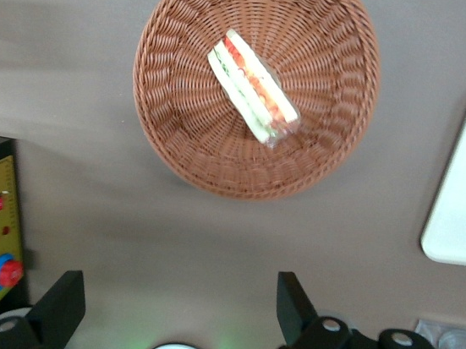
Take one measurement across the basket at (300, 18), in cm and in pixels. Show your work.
True span: about 29.0 cm
Edge pixels: (134, 81), (378, 81)
Apparent span = 378 - 134 = 244 px
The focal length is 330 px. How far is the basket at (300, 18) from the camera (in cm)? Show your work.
Depth = focal length * true span / apparent span = 330 * 29.0 / 244 = 39.2 cm
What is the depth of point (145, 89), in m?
0.414
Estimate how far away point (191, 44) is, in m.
0.426
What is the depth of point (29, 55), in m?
0.458
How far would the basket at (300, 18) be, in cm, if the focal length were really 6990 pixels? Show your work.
Depth = focal length * true span / apparent span = 6990 * 29.0 / 244 = 830.8 cm
